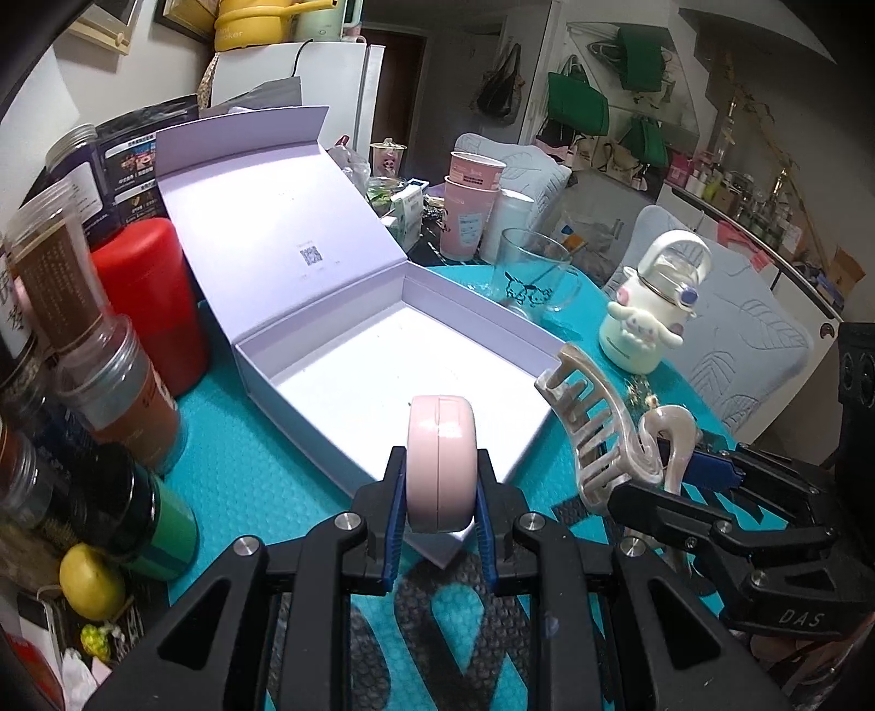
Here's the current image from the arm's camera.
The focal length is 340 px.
The pink case at (442, 438) — how wide is it in reality?
a. 0.01 m
b. 0.02 m
b
For this image, determine the depth of the white box at (338, 329).
a. 1.56 m
b. 0.34 m
c. 0.94 m
d. 0.56 m
b
